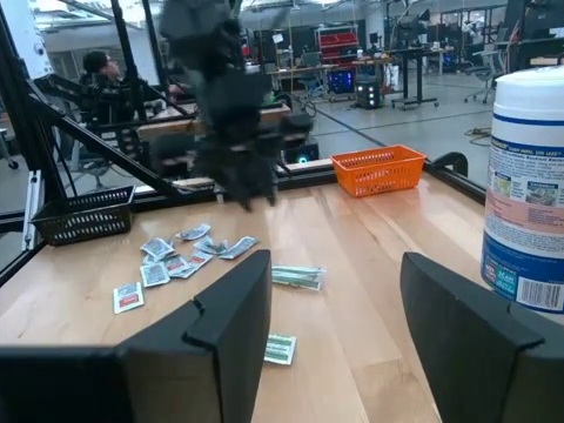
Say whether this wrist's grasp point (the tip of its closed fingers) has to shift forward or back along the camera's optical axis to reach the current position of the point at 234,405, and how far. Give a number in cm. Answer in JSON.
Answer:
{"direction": "back", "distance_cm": 3.7}

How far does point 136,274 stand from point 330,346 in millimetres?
297

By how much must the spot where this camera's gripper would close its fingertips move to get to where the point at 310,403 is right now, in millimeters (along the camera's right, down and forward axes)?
(7, 128, 180)

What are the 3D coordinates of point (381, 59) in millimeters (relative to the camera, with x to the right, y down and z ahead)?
(1193, -1824, 4517)

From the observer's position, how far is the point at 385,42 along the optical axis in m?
4.509

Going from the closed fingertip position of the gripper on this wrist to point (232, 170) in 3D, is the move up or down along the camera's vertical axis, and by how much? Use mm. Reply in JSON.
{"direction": "up", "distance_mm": 61}

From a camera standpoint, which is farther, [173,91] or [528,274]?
[173,91]

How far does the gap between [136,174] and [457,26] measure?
4853 millimetres

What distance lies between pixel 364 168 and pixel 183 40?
389 mm

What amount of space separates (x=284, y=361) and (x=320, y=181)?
19.66 inches

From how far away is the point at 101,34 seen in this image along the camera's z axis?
449.5cm

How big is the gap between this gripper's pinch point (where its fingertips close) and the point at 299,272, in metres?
0.357

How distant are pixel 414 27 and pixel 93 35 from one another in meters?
3.760

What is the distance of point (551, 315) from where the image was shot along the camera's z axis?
0.329m

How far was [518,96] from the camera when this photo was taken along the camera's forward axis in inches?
11.26

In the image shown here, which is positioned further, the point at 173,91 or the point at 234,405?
the point at 173,91

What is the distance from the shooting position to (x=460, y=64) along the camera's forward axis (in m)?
4.512

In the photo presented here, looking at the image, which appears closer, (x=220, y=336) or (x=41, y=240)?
(x=220, y=336)

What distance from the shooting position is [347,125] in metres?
4.052

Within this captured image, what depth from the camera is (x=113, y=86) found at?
93.15 inches

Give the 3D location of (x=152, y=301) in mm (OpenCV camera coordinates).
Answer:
(-150, 104, 449)

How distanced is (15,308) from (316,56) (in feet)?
14.838

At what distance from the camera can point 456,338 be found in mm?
73

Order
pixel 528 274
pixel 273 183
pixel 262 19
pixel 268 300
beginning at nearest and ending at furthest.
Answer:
pixel 268 300
pixel 528 274
pixel 273 183
pixel 262 19

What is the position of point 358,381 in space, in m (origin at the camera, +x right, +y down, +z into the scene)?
(0.062, 0.136, 0.302)

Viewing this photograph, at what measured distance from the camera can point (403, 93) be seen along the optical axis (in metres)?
4.584

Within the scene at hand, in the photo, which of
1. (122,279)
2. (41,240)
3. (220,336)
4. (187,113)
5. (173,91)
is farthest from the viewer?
(173,91)
